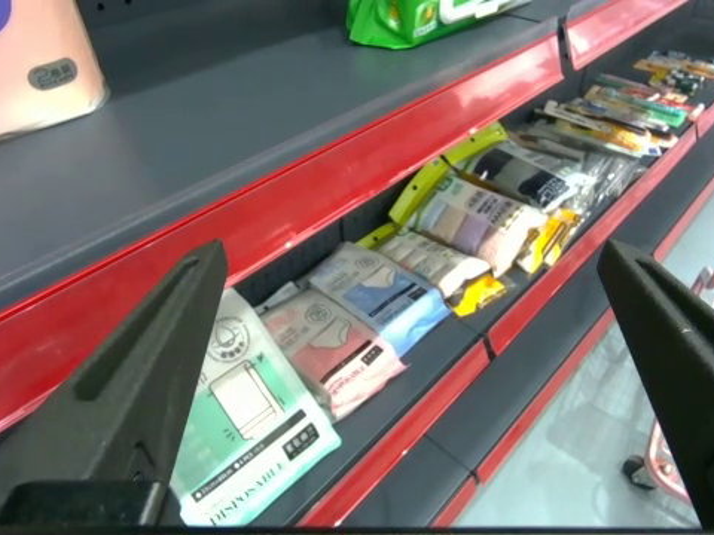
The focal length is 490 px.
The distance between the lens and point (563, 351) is 110.3 cm.
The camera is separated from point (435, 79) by 32.7 cm.
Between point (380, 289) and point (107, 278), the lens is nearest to point (107, 278).
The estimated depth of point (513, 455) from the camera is 106.2 cm.
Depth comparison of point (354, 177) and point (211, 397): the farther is point (211, 397).
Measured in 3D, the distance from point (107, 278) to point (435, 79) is 23.6 cm.
